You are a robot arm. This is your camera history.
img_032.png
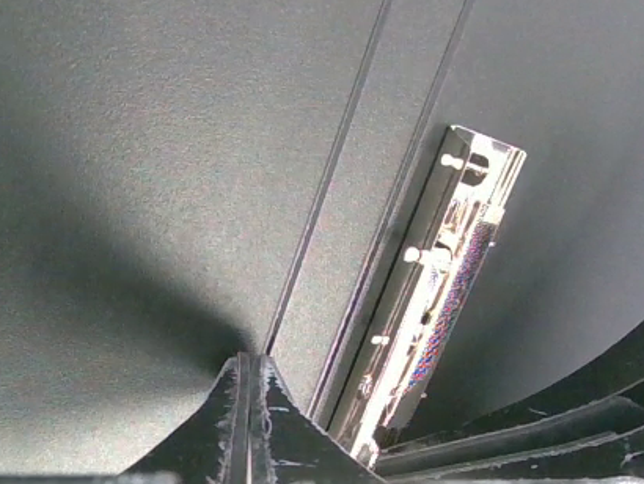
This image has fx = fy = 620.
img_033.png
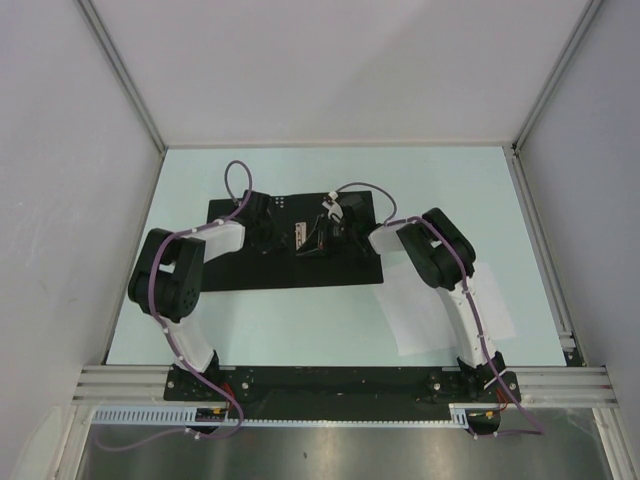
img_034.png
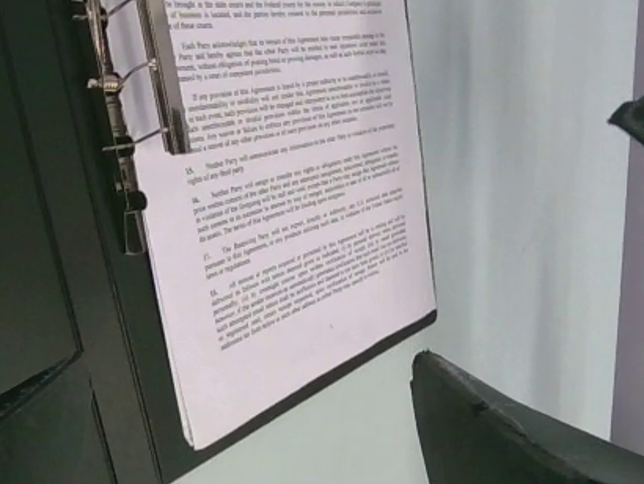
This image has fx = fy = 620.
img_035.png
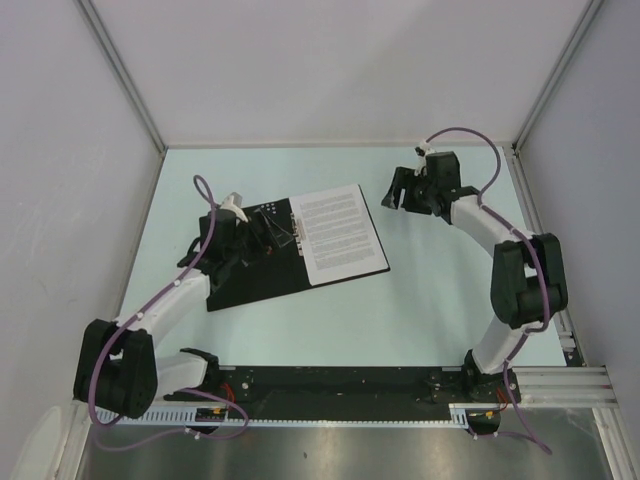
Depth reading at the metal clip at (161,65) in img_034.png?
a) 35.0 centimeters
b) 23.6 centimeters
b)
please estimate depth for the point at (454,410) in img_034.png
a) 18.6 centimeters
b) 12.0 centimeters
b)
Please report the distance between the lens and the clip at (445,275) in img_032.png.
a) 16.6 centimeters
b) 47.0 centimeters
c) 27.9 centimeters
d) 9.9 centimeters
a)
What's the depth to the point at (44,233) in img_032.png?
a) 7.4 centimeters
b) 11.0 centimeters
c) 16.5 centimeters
b)
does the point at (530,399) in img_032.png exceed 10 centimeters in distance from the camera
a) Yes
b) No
a)
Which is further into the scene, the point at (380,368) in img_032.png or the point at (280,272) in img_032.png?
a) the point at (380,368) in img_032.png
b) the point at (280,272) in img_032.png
a)
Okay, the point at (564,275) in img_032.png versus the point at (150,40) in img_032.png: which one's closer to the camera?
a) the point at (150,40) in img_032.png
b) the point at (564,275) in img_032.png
a)
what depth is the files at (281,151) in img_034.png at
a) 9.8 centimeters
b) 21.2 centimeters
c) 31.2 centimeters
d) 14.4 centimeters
c)
